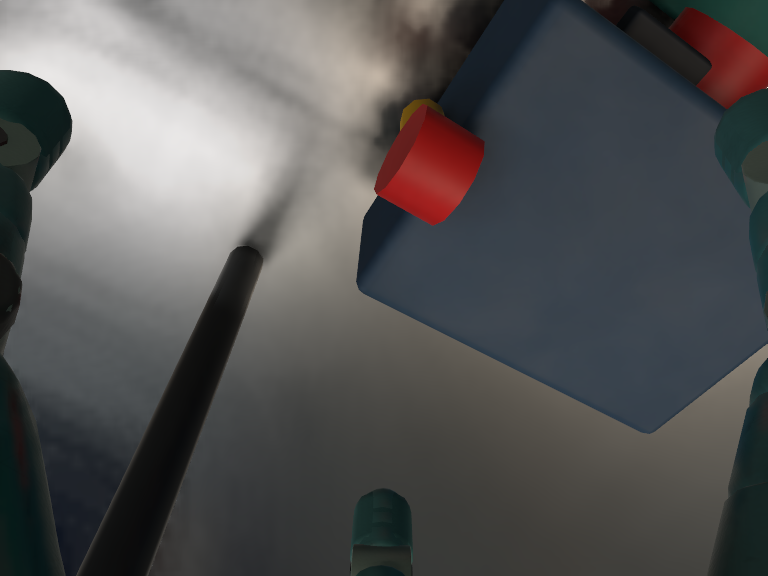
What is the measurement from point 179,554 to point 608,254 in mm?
510

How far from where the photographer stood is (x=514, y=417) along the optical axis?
0.44m

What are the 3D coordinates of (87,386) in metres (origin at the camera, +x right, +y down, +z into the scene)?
(-0.223, 0.074, 0.432)

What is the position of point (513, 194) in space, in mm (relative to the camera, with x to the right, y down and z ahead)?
(50, -36, 224)

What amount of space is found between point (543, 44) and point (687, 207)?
0.09m

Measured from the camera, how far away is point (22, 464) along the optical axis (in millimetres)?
58

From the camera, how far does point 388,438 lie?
0.46 metres

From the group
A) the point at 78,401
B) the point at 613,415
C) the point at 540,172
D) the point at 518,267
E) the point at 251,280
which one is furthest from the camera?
the point at 78,401

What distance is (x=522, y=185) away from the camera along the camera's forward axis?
22.1 cm

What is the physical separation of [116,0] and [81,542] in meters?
0.49

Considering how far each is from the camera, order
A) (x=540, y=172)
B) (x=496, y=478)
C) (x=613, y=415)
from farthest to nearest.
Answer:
(x=496, y=478) → (x=613, y=415) → (x=540, y=172)

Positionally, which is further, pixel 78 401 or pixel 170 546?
pixel 170 546

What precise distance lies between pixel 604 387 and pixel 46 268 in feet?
1.14

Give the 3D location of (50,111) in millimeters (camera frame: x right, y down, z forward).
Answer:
(-61, -32, 105)

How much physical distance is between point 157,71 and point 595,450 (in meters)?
0.41

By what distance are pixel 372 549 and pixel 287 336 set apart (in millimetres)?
254

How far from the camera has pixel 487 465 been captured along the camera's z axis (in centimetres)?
47.3

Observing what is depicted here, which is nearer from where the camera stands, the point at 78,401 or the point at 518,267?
the point at 518,267

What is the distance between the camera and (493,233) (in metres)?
0.23

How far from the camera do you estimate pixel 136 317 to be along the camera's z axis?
15.53 inches

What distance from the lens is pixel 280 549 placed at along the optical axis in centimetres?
54.8

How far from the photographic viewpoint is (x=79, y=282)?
0.38 m

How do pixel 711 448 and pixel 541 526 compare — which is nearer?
pixel 711 448
